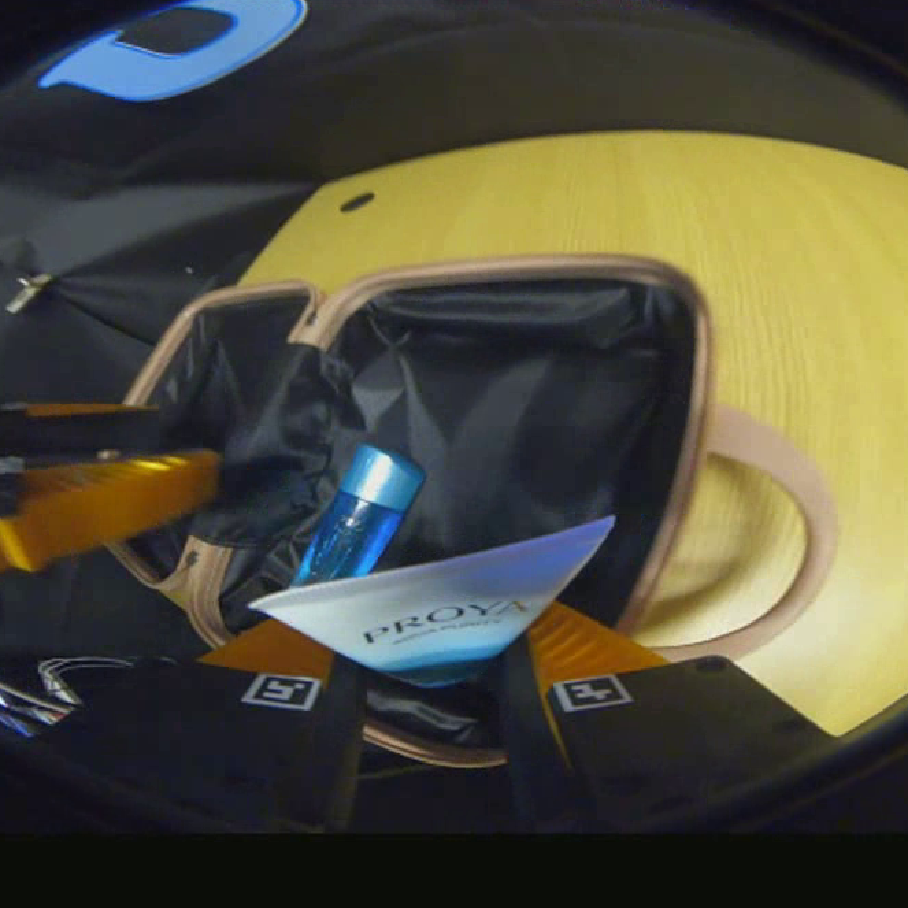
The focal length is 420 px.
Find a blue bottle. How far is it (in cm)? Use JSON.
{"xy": [360, 518], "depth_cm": 23.1}
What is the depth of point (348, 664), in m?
0.092
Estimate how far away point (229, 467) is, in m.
0.242
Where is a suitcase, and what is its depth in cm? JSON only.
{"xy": [532, 374], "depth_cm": 24.5}
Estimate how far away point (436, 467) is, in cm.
25.7
